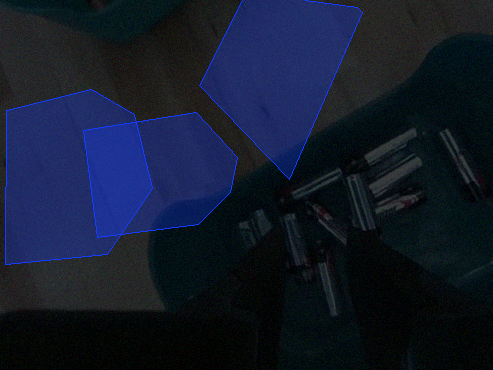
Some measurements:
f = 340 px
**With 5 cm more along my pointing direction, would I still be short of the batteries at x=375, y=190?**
Yes.

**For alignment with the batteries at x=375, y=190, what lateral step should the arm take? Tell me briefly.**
Estimate: 4.8 cm to the right.

